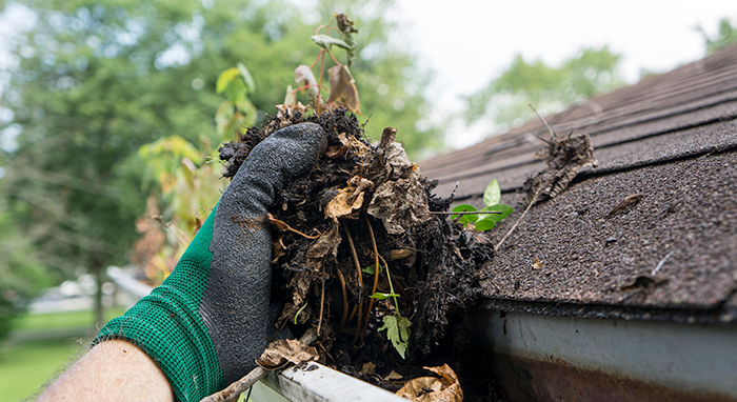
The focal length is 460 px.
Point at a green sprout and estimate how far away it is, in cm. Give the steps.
Position in the image: (490, 206)
Edge pixels: (459, 222), (500, 200)
Span in the image = sqrt((500 - 459)**2 + (222 - 200)**2) = 47 px
True span ~ 3.8 cm
Depth = focal length * true span / span in the image = 460 * 3.8 / 47 = 37.2 cm
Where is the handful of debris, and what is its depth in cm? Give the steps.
Position in the image: (367, 252)
Edge pixels: (287, 108), (460, 376)
Span in the image = sqrt((460 - 287)**2 + (376 - 108)**2) = 319 px
True span ~ 22.0 cm
Depth = focal length * true span / span in the image = 460 * 22.0 / 319 = 31.7 cm
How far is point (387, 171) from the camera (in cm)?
31.8
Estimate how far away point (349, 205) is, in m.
0.306
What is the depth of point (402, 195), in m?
0.314
